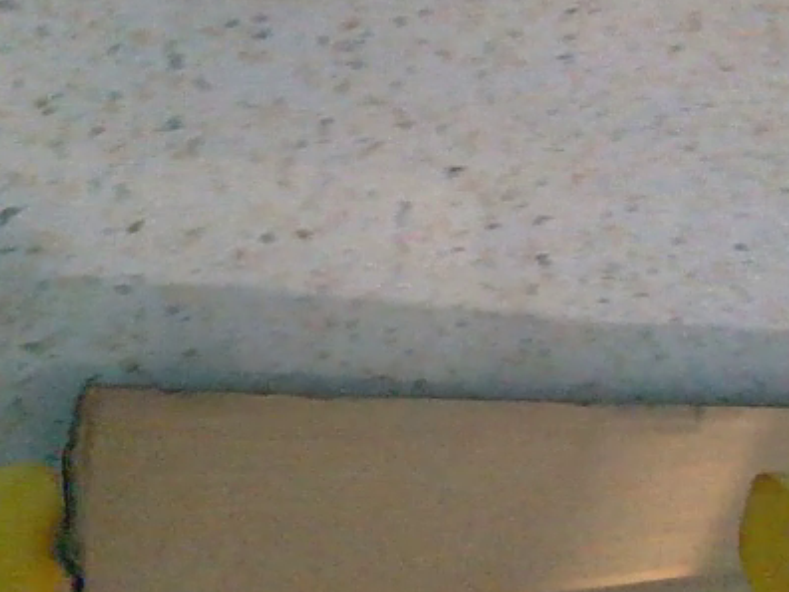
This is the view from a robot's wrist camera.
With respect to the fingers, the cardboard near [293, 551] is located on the left.
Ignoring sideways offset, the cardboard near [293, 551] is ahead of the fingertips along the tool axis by 5 centimeters.
